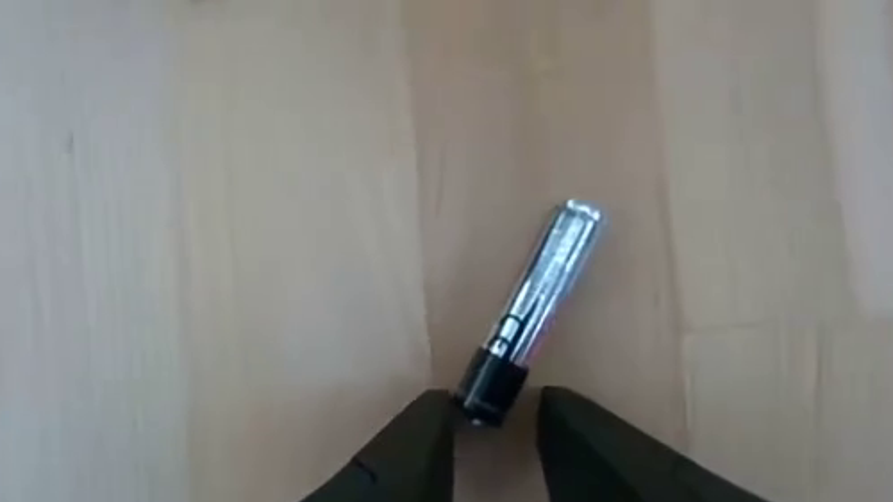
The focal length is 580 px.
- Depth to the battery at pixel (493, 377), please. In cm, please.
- Somewhere near 9.7 centimeters.
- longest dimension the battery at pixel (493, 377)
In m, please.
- Roughly 0.042 meters at its longest.
